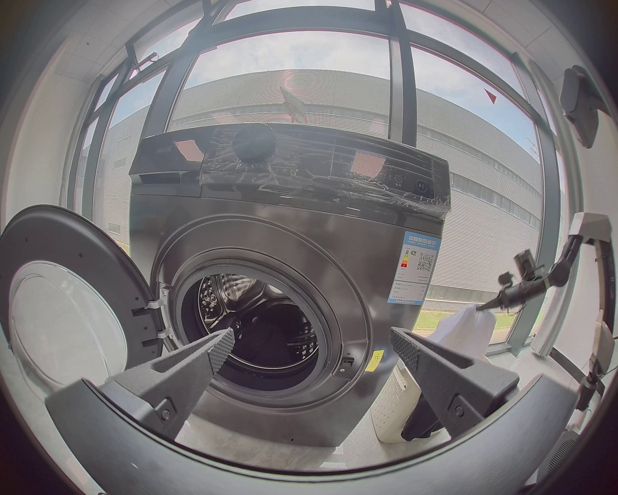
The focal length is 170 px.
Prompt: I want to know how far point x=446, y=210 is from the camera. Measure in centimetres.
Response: That's 19.4 centimetres.

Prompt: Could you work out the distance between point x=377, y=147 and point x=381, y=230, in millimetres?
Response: Roughly 117 millimetres.

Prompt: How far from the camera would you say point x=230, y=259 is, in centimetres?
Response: Close to 25.0 centimetres.

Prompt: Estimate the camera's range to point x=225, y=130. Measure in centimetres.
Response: Depth: 20.7 centimetres.

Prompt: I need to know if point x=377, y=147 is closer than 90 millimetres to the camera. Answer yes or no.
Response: no

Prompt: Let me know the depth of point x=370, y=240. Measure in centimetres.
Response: I'd say 22.5 centimetres.

